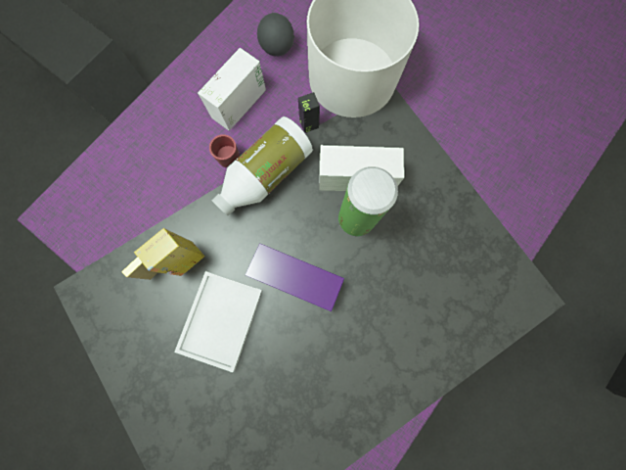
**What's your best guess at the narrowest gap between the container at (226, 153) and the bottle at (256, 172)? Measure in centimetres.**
1.1 centimetres

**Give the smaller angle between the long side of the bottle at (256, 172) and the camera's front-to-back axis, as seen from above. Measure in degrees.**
43 degrees

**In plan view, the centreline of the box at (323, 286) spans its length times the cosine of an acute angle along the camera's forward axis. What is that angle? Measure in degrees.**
68 degrees

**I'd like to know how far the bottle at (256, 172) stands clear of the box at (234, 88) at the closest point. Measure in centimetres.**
6.0 centimetres

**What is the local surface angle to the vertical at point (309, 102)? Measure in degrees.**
89 degrees

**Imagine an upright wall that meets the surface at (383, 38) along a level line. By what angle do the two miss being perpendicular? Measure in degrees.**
88 degrees

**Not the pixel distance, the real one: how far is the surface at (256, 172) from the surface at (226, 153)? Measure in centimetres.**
9.4 centimetres

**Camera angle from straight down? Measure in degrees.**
11 degrees

